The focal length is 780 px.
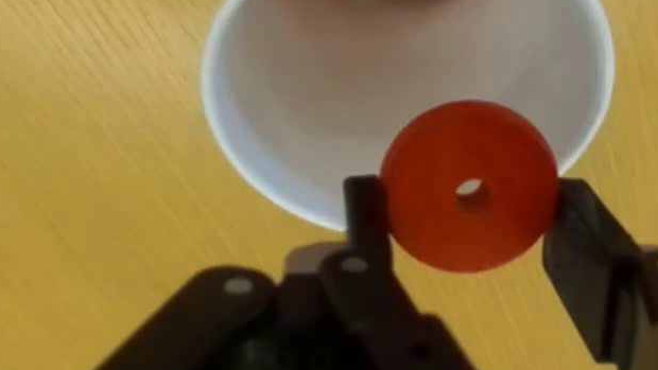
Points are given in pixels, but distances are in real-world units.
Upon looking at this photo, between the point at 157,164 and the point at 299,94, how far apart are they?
127 mm

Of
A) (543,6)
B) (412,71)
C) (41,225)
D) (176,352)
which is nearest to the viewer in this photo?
(176,352)

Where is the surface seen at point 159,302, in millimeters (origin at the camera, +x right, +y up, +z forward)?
(-81, -56, 378)

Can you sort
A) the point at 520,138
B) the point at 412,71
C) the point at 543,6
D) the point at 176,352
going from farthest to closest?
the point at 412,71
the point at 543,6
the point at 520,138
the point at 176,352

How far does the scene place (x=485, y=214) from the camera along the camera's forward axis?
0.547 feet

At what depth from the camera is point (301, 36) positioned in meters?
0.23

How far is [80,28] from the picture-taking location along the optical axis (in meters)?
0.28

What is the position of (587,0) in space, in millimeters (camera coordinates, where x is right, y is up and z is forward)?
(51, 37, 152)

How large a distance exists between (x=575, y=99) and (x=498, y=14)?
0.170 ft

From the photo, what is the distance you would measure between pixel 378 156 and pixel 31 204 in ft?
0.62

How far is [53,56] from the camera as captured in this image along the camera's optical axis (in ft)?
0.94

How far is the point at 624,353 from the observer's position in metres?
0.13

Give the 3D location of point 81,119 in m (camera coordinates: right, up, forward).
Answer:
(-0.098, 0.026, 0.306)

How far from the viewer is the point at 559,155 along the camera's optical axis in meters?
0.18

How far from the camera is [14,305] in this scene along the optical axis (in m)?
0.38

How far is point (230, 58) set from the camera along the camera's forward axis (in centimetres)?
17.4

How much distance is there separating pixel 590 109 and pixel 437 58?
0.07 metres

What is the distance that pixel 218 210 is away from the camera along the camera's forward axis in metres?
0.34

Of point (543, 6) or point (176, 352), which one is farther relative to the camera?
point (543, 6)

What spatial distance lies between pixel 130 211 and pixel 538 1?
210 mm

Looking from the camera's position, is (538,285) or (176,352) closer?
(176,352)

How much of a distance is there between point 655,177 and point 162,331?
273mm
